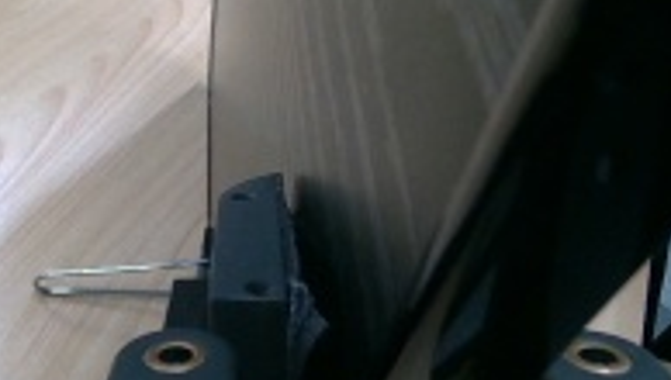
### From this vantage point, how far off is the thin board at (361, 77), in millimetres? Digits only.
86

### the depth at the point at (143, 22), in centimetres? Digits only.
42.5

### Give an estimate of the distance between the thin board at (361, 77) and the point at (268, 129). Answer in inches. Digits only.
3.7

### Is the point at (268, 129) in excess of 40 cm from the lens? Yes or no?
No.

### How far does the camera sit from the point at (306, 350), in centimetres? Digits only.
9.4

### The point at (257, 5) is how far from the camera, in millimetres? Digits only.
203

